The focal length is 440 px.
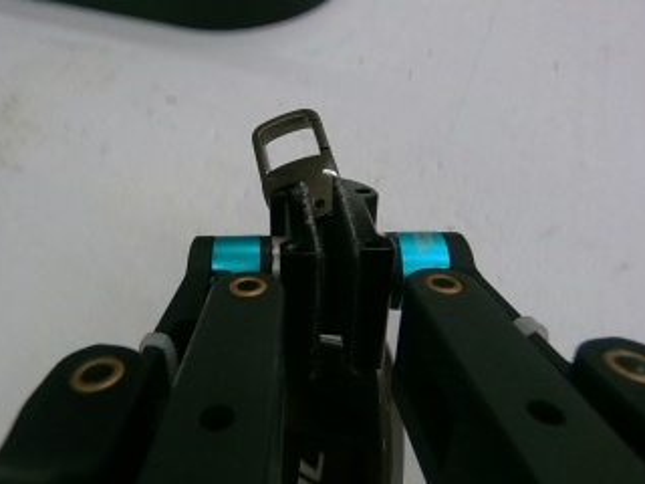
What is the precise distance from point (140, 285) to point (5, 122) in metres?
0.136

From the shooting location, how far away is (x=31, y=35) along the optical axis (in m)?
0.265

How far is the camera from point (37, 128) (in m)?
0.212

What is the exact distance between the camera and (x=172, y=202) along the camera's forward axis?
187 millimetres

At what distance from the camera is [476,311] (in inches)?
2.87

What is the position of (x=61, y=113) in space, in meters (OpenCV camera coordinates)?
(-0.138, -0.068, 0.219)

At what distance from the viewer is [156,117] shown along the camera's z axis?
0.716 feet

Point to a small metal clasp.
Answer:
(295,152)

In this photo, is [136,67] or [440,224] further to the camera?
[136,67]

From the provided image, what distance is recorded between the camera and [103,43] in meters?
0.258

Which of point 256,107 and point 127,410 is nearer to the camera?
point 127,410

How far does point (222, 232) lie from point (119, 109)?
10.3 centimetres

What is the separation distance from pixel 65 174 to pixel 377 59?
175 mm

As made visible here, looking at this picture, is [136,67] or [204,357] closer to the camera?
[204,357]

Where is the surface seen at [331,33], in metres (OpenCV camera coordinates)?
(0.005, -0.125, 0.264)

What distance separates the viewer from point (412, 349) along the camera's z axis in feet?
0.257

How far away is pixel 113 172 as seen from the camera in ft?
0.644

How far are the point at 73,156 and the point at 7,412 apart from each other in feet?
0.399
